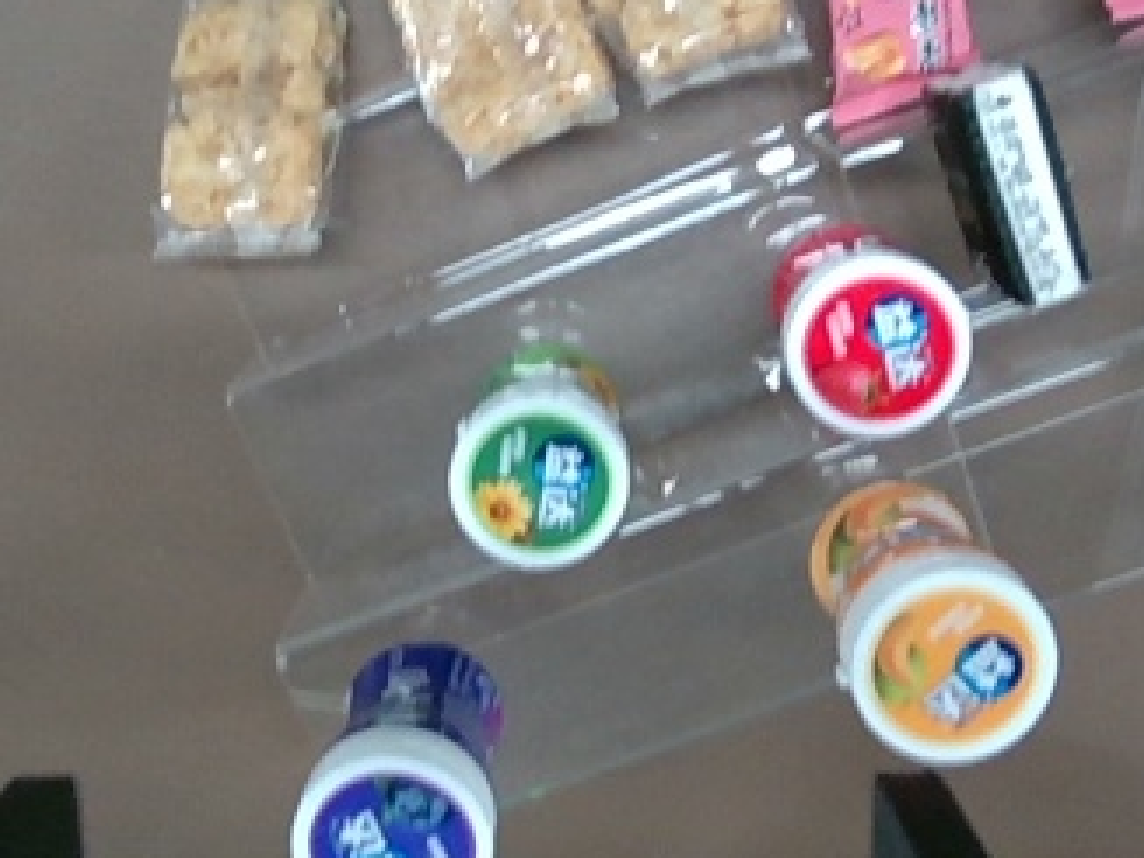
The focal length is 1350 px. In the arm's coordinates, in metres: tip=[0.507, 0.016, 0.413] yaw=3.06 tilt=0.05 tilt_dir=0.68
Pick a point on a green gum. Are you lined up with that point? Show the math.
Green gum: pixel (537, 467)
Where the gripper would land: (593, 288)
Error right in the picture ≈ -0.014 m
Error up in the picture ≈ -0.031 m
Picture right, in the arm's axes = (cos(yaw), sin(yaw)) = (cos(3.06), sin(3.06)) = (-0.997, 0.082)
Picture up, in the arm's axes = (-sin(yaw), cos(yaw)) = (-0.082, -0.997)
Move = error right × picture right + error up × picture up = -0.014 × (-0.997, 0.082) + (-0.031) × (-0.082, -0.997) = (0.017, 0.030) m
Goal = tip + move = (0.507, 0.016) + (0.017, 0.030) = (0.524, 0.046) m
Distance to move = √(0.017² + 0.030²) = 0.034 m
Lined up (within 0.02 m)? 0.034 ≥ 0.02, so no
